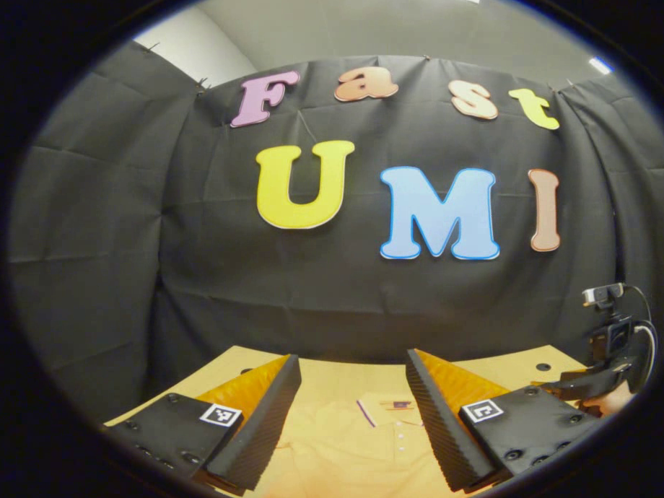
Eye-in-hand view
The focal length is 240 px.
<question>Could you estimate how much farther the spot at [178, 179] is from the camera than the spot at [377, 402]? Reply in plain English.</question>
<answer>It's 49.8cm deeper.</answer>
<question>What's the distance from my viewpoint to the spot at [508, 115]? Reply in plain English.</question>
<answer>Roughly 66.2cm from the viewpoint.</answer>
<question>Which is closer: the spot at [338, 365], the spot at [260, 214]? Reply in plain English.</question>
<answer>The spot at [338, 365], by the look of it.</answer>
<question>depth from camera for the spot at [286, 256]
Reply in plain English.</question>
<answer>The camera is 77.8cm from the spot at [286, 256].</answer>
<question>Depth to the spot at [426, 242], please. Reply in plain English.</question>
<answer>Somewhere near 70.6cm.</answer>
